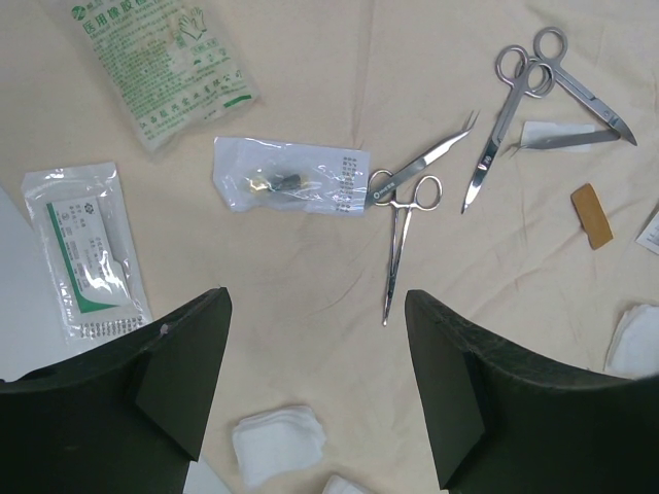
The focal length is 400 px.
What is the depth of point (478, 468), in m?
0.082
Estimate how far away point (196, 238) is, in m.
0.294
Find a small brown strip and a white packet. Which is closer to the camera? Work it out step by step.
Small brown strip: pixel (584, 198), depth ≈ 35.2 cm
White packet: pixel (76, 208), depth ≈ 27.3 cm
Comparison: 27.3 < 35.2
Closer to the camera: white packet
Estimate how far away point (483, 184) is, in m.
0.333
